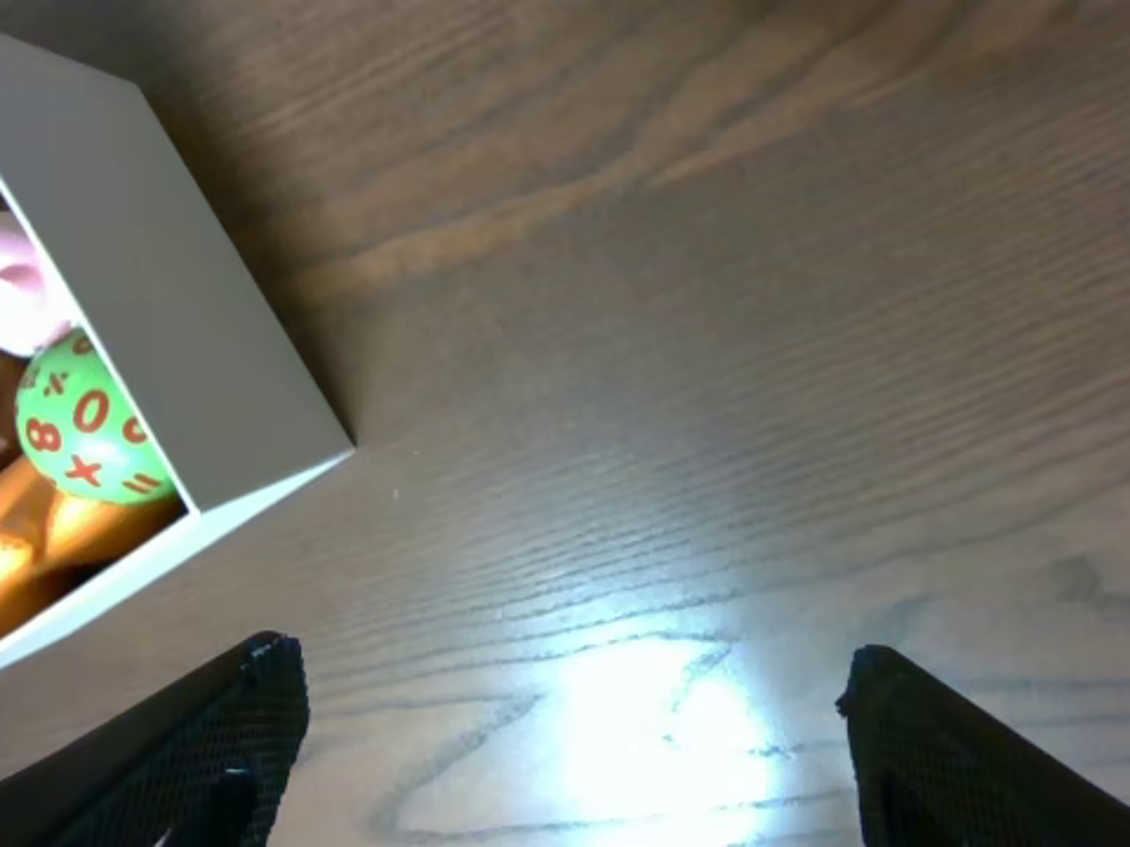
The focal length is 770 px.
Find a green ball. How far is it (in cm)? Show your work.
Pixel: (88, 445)
Opposite edges: (35, 360), (123, 502)
Size in the image = √((123 − 35)² + (502 − 360)²) = 167 px
Real size ≈ 5.3 cm
Distance from the camera = focal length × real size ÷ size in the image = 770 × 5.3 ÷ 167 = 24.4 cm
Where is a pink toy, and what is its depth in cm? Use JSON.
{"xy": [3, 292], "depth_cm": 28.7}
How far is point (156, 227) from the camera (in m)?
0.28
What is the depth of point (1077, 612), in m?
0.28
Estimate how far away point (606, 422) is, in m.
0.30
